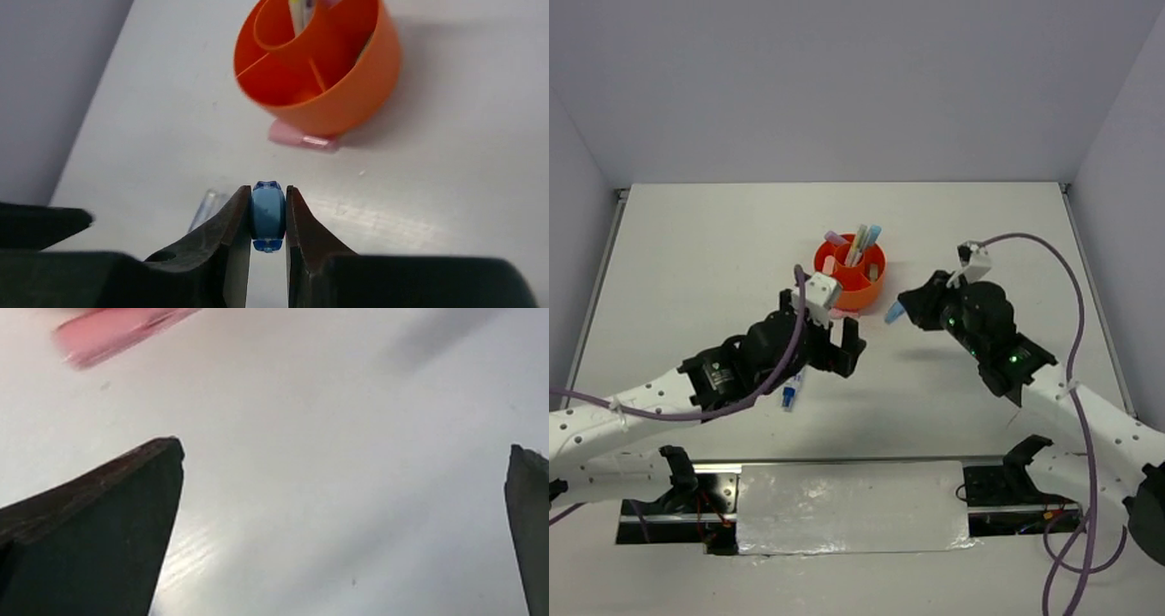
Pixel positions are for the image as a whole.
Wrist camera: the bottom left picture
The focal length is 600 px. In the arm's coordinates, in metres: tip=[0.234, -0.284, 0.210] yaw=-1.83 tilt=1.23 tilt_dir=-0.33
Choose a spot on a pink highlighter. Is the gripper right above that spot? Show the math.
Pink highlighter: pixel (129, 322)
Where the gripper would land: (283, 536)
Gap right in the image ~ -0.095 m
Gap up in the image ~ 0.115 m
Image right, in the arm's axes = (cos(yaw), sin(yaw)) = (cos(-1.83), sin(-1.83)) = (-0.256, -0.967)
Image up, in the arm's axes = (-sin(yaw), cos(yaw)) = (0.967, -0.256)
Move = gap right * image right + gap up * image up = -0.095 * (-0.256, -0.967) + 0.115 * (0.967, -0.256) = (0.136, 0.062) m
Goal = tip + move = (0.234, -0.284) + (0.136, 0.062) = (0.370, -0.222) m
Length of the move = sqrt(0.136**2 + 0.062**2) = 0.149 m
Lined up (within 0.02 m)? 0.149 >= 0.02, so no
